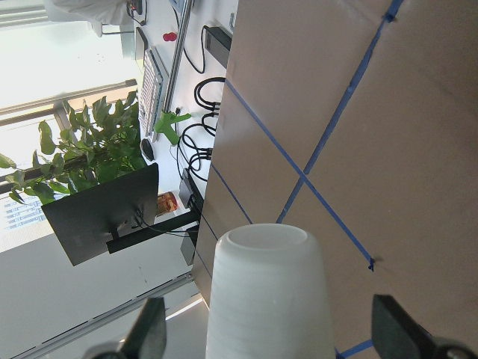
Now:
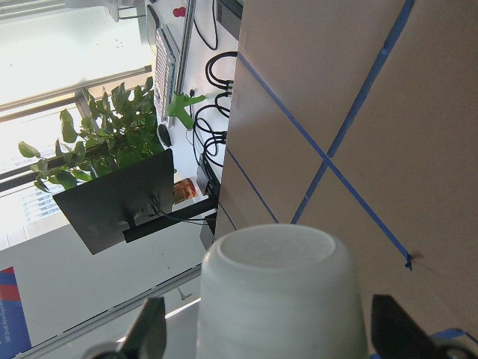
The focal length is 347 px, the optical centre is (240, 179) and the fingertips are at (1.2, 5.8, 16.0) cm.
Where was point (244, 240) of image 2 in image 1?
[244, 233]
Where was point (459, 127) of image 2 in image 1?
[408, 152]
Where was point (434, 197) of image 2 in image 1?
[391, 208]
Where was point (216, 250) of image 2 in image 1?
[226, 239]
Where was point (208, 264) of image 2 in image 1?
[221, 247]
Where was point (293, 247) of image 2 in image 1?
[278, 237]
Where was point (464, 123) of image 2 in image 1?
[412, 149]
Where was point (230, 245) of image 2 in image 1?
[235, 236]
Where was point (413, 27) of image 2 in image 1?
[372, 72]
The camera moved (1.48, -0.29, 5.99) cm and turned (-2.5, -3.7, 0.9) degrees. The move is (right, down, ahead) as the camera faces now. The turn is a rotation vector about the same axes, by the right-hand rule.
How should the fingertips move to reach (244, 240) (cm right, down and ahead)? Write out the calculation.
In image 1: (244, 233)
Lens distortion: small
Corrected for the turn = (244, 233) rotated by (2.5, 3.7, -0.9) degrees = (267, 217)
Disparity in x = 267 − 244 = 23 px
Pixels from centre = 267 − 240 = 27 px
Depth = (focal length × move right − pixels from centre × move ahead) / disparity = (347 × 1.48 − 27 × 5.99) / 23 = (513.56 − 161.73) / 23 = 351.83 / 23 = 15.3 cm
Right of the camera = (x − centre x) × depth / focal length = (244 − 240) × 15.3 / 347 = 0.2 cm
Down from the camera = (y − centre y) × depth / focal length = (240 − 179) × 15.3 / 347 = 2.7 cm
Offset = (right, down, depth) − fingertips = (0.2, 2.7, 15.3) − (1.2, 5.8, 16.0) = (-1.0, -3.1, -0.7) cm
Between the fingers? no
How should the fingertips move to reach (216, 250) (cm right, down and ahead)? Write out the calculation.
In image 1: (226, 239)
Lens distortion: small
Corrected for the turn = (226, 239) rotated by (2.5, 3.7, -0.9) degrees = (249, 224)
Disparity in x = 249 − 216 = 33 px
Pixels from centre = 249 − 240 = 9 px
Depth = (focal length × move right − pixels from centre × move ahead) / disparity = (347 × 1.48 − 9 × 5.99) / 33 = (513.56 − 53.91) / 33 = 459.65 / 33 = 13.9 cm
Right of the camera = (x − centre x) × depth / focal length = (216 − 240) × 13.9 / 347 = -1.0 cm
Down from the camera = (y − centre y) × depth / focal length = (250 − 179) × 13.9 / 347 = 2.8 cm
Offset = (right, down, depth) − fingertips = (-1.0, 2.8, 13.9) − (1.2, 5.8, 16.0) = (-2.2, -3.0, -2.1) cm
Between the fingers? no
